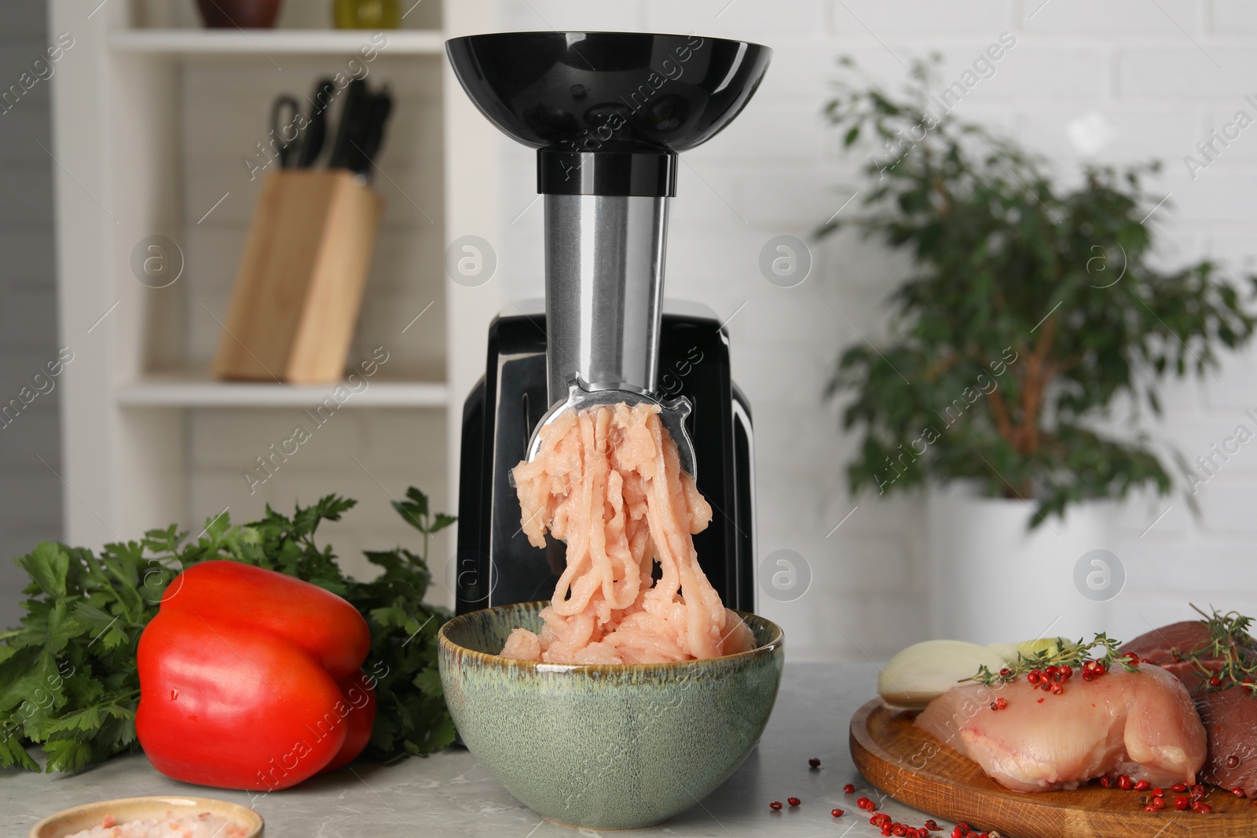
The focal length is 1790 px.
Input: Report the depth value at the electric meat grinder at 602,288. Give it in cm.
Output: 87.0
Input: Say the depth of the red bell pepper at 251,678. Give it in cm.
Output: 86.8
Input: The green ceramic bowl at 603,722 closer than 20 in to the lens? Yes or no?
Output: no
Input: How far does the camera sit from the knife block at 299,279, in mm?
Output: 1591
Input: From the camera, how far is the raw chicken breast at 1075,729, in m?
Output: 0.833
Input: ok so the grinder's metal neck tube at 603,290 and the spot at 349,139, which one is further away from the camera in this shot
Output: spot at 349,139
